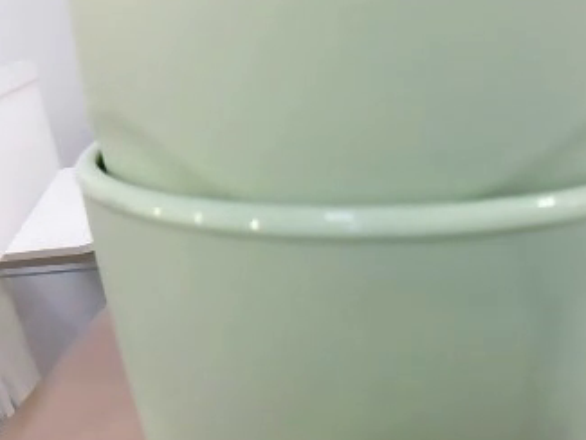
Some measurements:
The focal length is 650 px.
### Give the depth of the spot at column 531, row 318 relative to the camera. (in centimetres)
Roughly 6.4 centimetres.

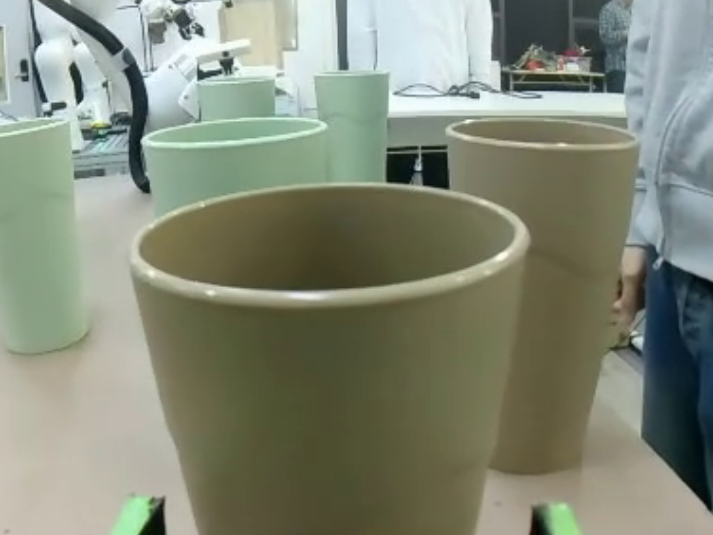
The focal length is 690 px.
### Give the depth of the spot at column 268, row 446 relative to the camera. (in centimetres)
Roughly 11.6 centimetres.

